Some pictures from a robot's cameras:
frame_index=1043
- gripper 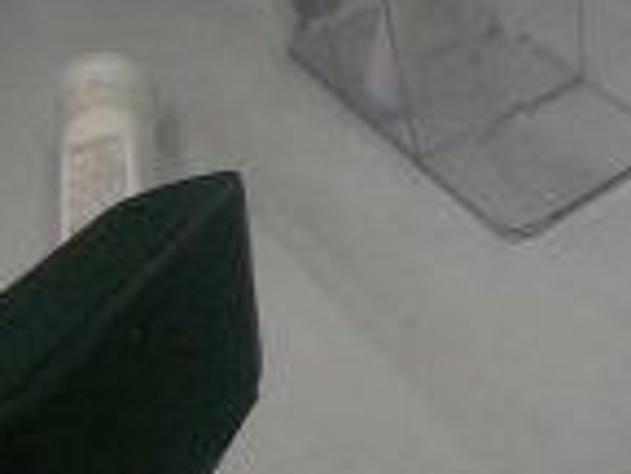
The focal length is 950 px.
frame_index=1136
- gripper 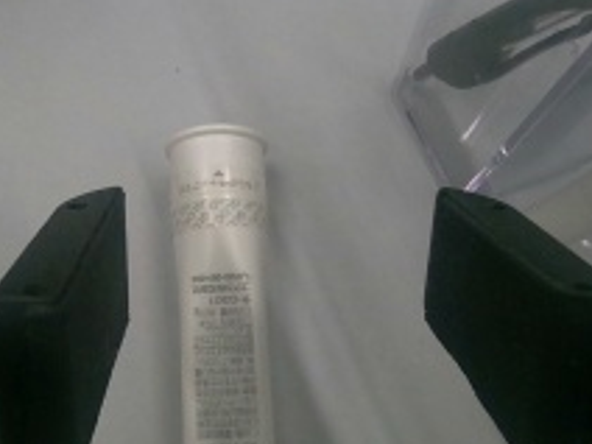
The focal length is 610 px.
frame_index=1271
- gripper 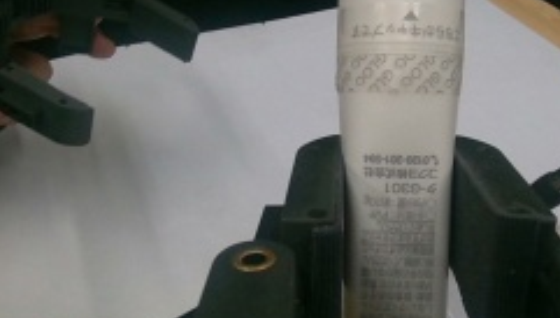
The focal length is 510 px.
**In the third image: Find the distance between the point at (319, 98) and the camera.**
407 mm

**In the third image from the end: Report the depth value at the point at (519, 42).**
196 mm

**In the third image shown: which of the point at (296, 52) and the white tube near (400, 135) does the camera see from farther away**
The point at (296, 52)

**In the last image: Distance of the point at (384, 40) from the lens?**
75 mm

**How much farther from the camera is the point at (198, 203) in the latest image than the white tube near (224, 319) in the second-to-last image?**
192 mm

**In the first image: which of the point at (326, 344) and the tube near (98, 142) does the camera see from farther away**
The tube near (98, 142)

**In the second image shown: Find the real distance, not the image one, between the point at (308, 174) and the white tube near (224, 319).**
54 mm

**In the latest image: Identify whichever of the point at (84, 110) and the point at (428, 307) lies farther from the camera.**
The point at (84, 110)

